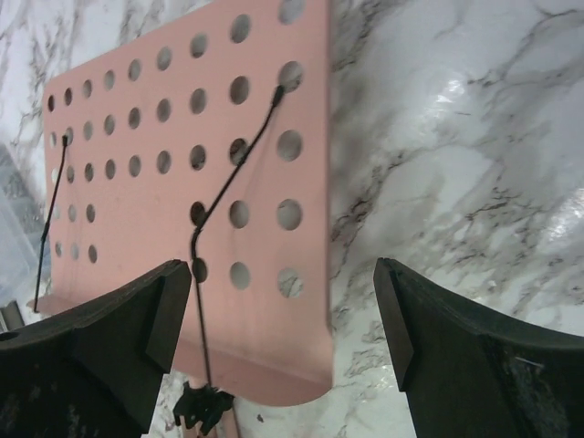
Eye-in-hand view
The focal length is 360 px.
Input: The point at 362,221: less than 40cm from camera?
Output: Yes
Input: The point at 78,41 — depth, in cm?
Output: Looks like 39.1cm.
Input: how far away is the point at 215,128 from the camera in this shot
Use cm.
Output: 29.1cm.
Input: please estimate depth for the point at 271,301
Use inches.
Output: The camera is 9.7in from the point at 271,301.
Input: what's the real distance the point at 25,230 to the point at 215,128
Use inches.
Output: About 13.1in apart.
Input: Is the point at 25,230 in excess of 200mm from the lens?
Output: Yes
